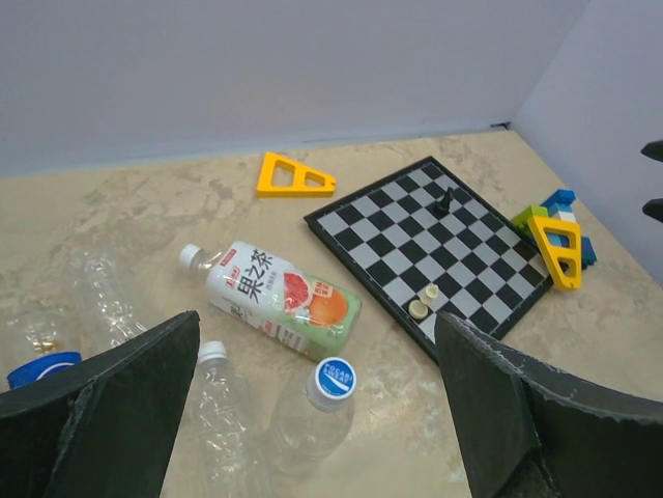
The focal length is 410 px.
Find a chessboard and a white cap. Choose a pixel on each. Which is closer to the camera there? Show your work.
Chessboard: at (385, 230), depth ≈ 63.0 cm
White cap: at (210, 350), depth ≈ 44.4 cm
Comparison: 44.4 < 63.0
Closer to the camera: white cap
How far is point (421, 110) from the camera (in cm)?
82.9
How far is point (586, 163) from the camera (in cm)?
84.0
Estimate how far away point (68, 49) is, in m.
0.497
